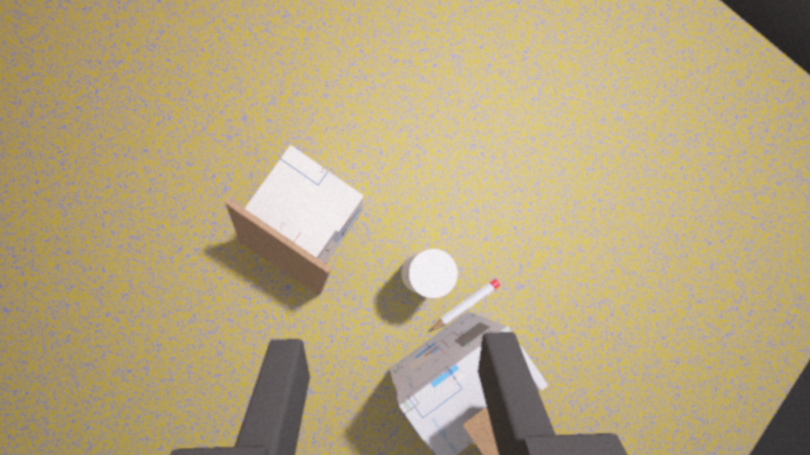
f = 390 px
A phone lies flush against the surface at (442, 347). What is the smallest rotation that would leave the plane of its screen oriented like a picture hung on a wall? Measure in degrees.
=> 0 deg.
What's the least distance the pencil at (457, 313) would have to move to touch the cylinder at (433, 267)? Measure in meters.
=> 0.029 metres.
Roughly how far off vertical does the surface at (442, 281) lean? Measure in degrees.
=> 90 deg.
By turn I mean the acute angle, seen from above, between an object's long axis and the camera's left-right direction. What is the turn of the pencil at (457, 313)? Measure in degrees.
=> 35 deg.
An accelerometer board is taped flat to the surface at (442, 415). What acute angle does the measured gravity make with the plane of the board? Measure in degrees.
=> 90 deg.
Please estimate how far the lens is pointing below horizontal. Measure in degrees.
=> 81 deg.
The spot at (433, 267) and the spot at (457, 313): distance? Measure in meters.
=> 0.088 metres.
